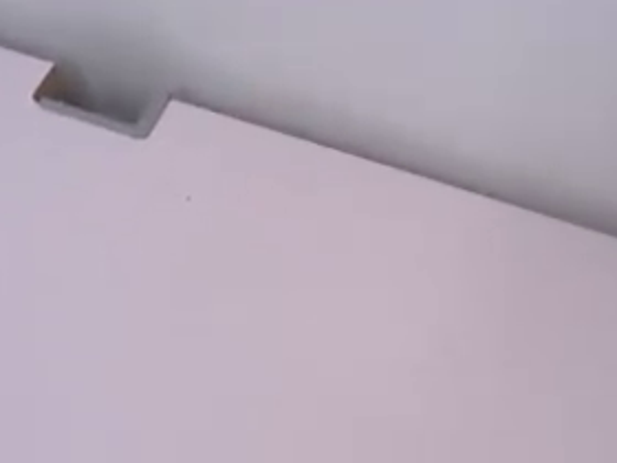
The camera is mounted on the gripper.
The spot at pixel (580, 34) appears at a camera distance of 39.1 centimetres.
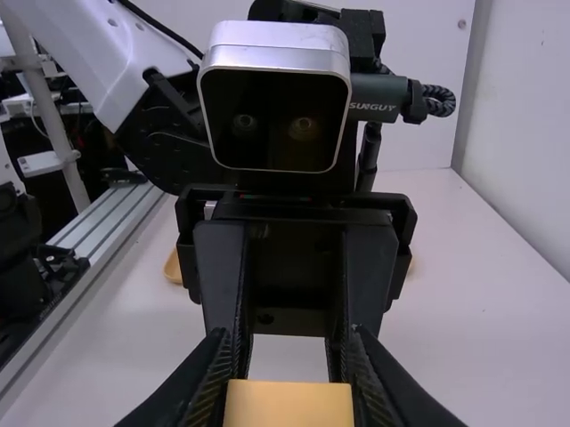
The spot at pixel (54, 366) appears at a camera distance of 40.5 centimetres.
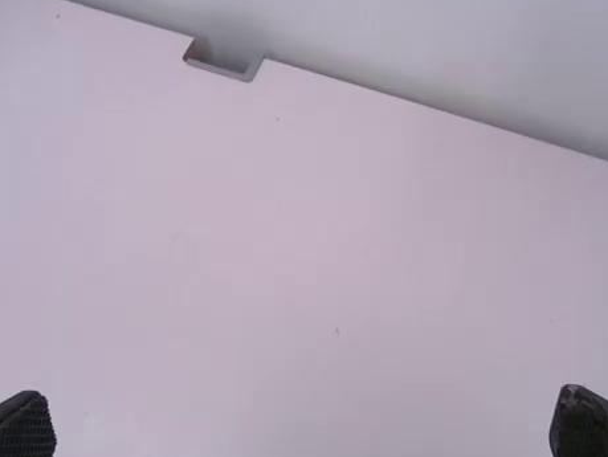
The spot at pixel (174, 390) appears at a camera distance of 31.8 centimetres.
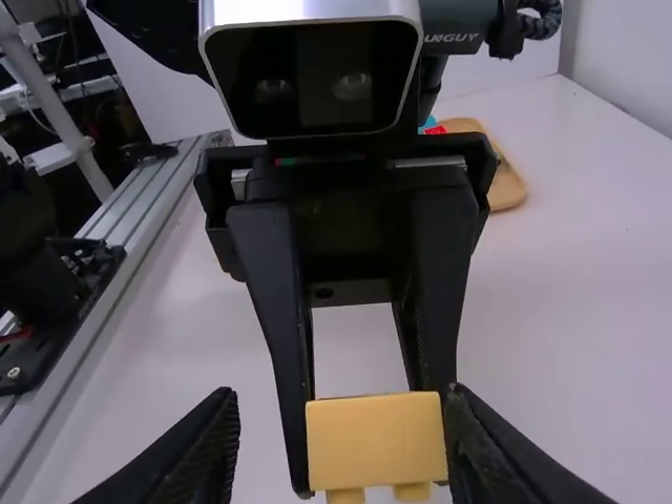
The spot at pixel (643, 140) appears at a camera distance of 51.1 centimetres.
